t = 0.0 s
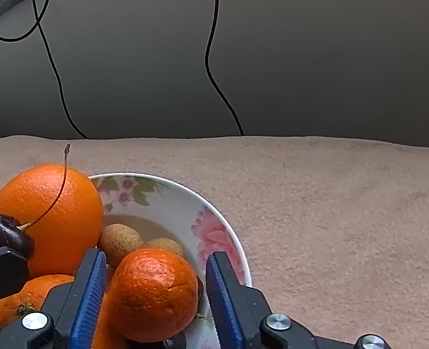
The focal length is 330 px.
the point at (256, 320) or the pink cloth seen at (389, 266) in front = the point at (256, 320)
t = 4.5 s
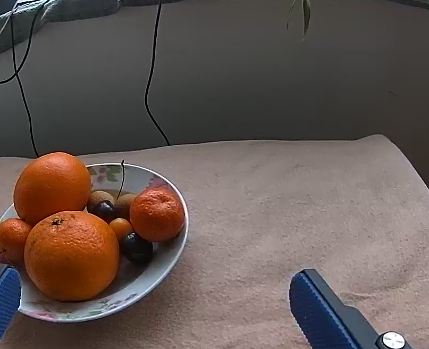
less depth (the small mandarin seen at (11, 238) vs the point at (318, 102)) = the small mandarin seen at (11, 238)
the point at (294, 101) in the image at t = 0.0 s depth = 0.386 meters
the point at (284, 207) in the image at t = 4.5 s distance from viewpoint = 0.310 meters
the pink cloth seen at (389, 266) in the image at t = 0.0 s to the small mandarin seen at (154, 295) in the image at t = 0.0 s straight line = 0.148 meters
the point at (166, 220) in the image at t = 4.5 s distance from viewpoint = 0.229 meters
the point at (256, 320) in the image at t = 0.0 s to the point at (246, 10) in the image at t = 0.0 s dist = 0.320 meters
